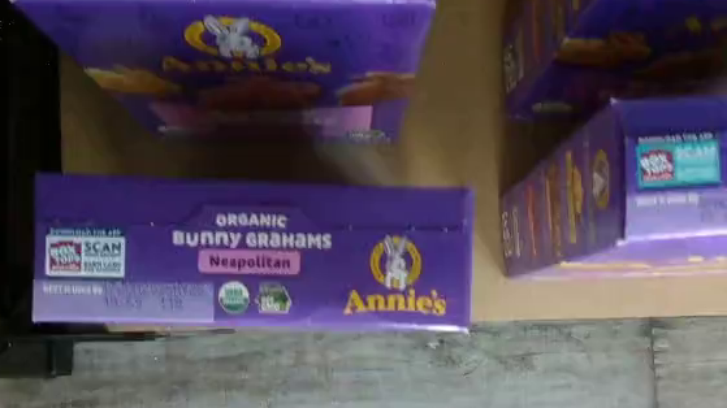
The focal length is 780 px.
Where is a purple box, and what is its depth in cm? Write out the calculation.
Pixel: (228, 43)
Endpoints: (60, 46), (423, 46)
Apparent size = 423 - 60 = 363 px
Physical size ~ 13.3 cm
Depth = focal length * physical size / apparent size = 780 * 13.3 / 363 = 28.6 cm
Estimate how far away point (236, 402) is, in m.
0.512
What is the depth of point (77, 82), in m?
0.455
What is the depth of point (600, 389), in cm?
49.9
